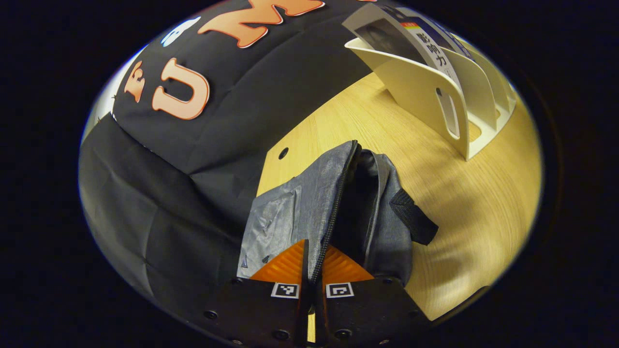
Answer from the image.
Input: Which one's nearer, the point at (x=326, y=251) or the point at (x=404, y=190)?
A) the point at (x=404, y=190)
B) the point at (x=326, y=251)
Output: B
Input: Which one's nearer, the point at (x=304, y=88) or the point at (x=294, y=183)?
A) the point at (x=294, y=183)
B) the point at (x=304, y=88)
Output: A
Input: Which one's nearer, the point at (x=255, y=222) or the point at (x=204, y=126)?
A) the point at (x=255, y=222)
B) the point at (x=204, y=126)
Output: A
